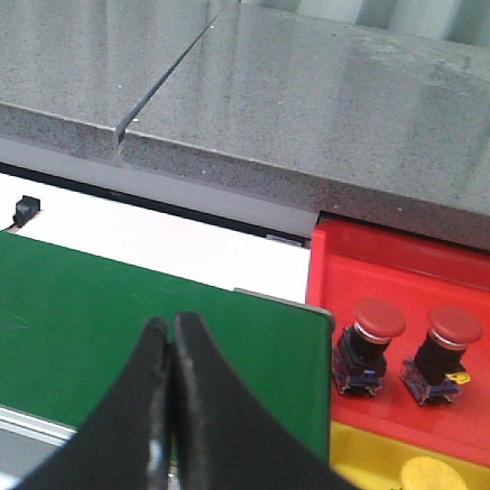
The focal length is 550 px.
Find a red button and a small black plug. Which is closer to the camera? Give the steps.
Red button: pixel (379, 319), depth: about 40.8 cm
Small black plug: pixel (28, 206), depth: about 59.3 cm
Depths: 40.8 < 59.3
Answer: red button
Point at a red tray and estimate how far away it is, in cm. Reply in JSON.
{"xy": [359, 260], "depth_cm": 58.8}
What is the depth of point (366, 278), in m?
0.57
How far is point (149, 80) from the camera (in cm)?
69.8
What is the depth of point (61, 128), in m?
0.59
